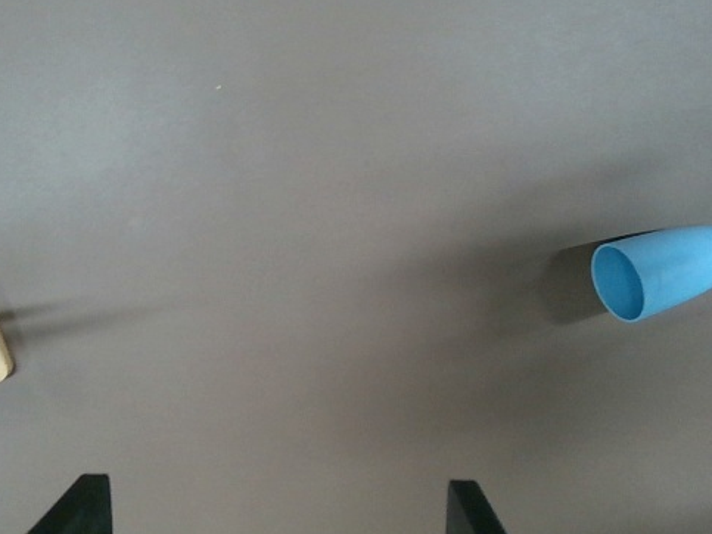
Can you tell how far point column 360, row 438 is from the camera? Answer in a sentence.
The range from the camera to point column 360, row 438 is 60.8 centimetres.
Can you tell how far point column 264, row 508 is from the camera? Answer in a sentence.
The range from the camera to point column 264, row 508 is 61.4 centimetres.
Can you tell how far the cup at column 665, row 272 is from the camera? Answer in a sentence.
The range from the camera to the cup at column 665, row 272 is 52.7 centimetres.
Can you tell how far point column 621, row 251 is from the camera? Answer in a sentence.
The range from the camera to point column 621, row 251 is 54.0 centimetres.
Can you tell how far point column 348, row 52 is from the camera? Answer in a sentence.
The range from the camera to point column 348, row 52 is 52.8 centimetres.
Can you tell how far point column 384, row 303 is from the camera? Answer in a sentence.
The range from the camera to point column 384, row 303 is 58.0 centimetres.
